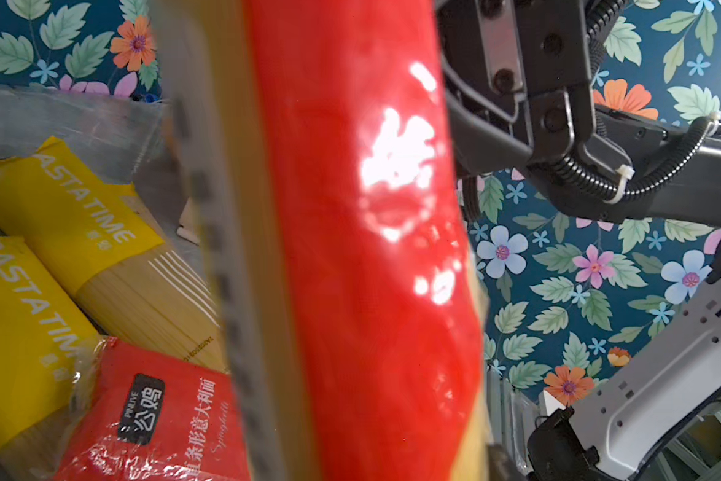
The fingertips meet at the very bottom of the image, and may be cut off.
| finger-to-yellow pack at <42, 195> gap | 16 in |
